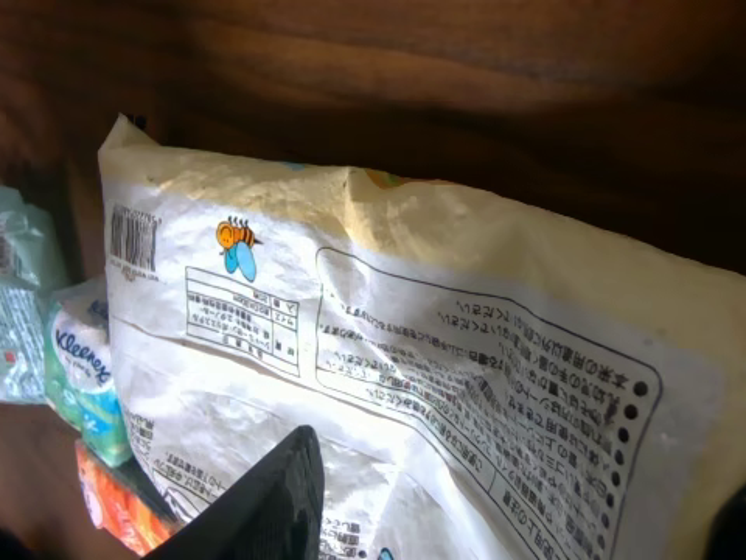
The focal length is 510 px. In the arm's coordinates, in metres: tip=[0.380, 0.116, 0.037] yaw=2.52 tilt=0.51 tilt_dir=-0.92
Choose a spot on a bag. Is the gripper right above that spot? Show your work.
Bag: at (10, 265)
Spot straight below the gripper: (464, 444)
Error right in the picture ≈ -0.234 m
Error up in the picture ≈ 0.002 m
Picture right, in the arm's axes = (cos(yaw), sin(yaw)) = (cos(2.52), sin(2.52)) = (-0.813, 0.582)
Picture up, in the arm's axes = (-sin(yaw), cos(yaw)) = (-0.582, -0.813)
Move = error right · picture right + error up · picture up = -0.234 · (-0.813, 0.582) + 0.002 · (-0.582, -0.813) = (0.189, -0.138) m
Goal = tip + move = (0.380, 0.116) + (0.189, -0.138) = (0.569, -0.022) m
Distance to move = √(0.189² + (-0.138)²) = 0.234 m
Lined up (within 0.02 m)? 0.234 ≥ 0.02, so no
